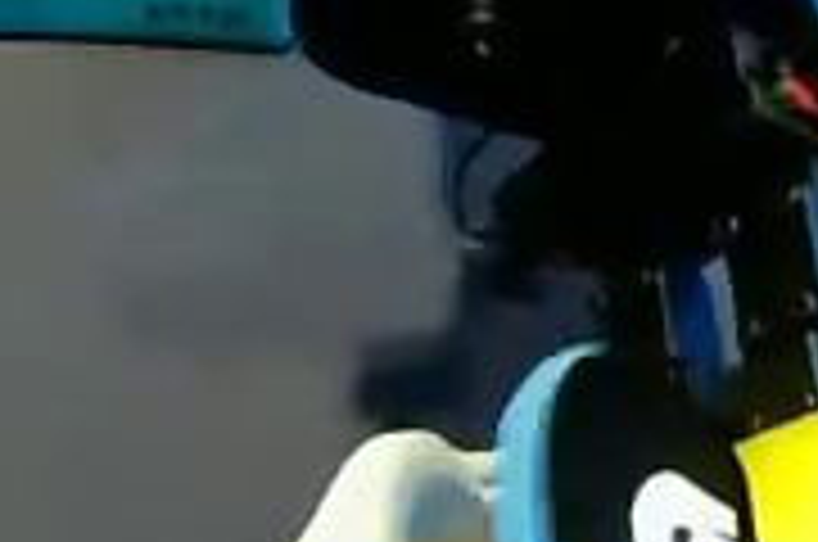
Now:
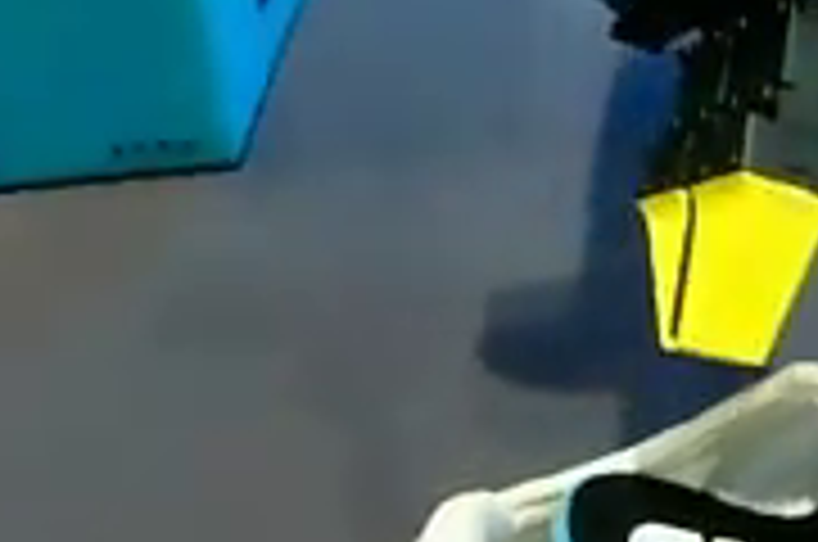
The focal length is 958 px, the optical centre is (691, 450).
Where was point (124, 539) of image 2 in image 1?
[40, 434]
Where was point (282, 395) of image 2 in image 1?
[263, 304]
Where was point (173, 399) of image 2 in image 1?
[140, 286]
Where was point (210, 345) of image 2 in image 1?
[198, 234]
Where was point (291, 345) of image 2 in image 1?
[289, 250]
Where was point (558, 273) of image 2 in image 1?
hidden
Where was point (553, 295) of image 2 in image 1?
hidden
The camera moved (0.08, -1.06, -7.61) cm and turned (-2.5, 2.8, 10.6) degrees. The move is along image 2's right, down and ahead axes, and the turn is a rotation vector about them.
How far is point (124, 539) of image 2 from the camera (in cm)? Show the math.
In image 1: (40, 434)
Lens distortion: too large to triangulate
Depth ≈ 31.6 cm
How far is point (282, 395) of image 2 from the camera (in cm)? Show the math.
In image 1: (263, 304)
Lens distortion: too large to triangulate
Depth ≈ 36.0 cm
